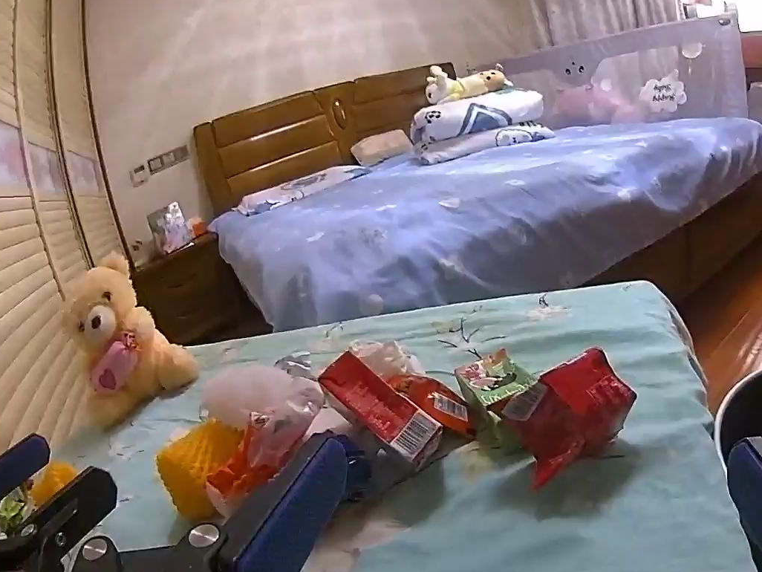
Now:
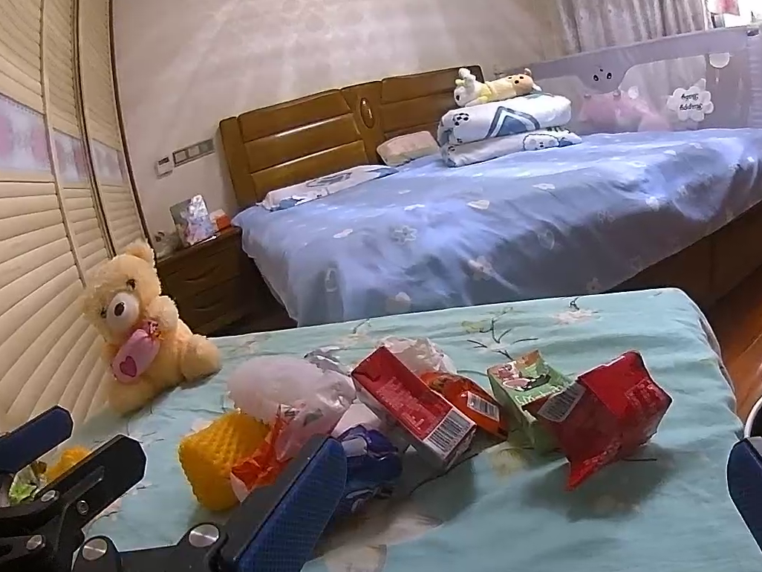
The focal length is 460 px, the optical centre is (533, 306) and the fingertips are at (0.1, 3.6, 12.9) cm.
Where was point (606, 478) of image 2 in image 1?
[573, 476]
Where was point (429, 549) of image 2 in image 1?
[401, 552]
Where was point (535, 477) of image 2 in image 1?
[502, 477]
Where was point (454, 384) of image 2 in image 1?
[421, 386]
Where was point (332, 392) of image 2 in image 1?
[301, 398]
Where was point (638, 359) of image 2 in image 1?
[601, 356]
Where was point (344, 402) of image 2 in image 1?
[314, 407]
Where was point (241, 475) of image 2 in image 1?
[217, 483]
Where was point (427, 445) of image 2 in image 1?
[394, 448]
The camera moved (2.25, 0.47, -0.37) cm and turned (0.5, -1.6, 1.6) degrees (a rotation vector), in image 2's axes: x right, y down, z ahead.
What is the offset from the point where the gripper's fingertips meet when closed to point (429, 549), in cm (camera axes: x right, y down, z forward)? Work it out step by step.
In image 1: (401, 552)
Lens distortion: too large to triangulate
Depth ≈ 23.9 cm
Right of the camera ≈ -6.1 cm
Down from the camera ≈ 14.3 cm
Offset = (right, down, depth) - fingertips = (-6.1, 14.3, 23.9) - (0.1, 3.6, 12.9) = (-6.2, 10.7, 11.0) cm
Between the fingers? no
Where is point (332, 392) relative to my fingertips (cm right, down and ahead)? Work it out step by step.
In image 1: (301, 398)
Lens distortion: too large to triangulate
Depth ≈ 29.6 cm
Right of the camera ≈ -14.1 cm
Down from the camera ≈ 6.0 cm
Offset = (right, down, depth) - fingertips = (-14.1, 6.0, 29.6) - (0.1, 3.6, 12.9) = (-14.2, 2.4, 16.7) cm
Between the fingers? no
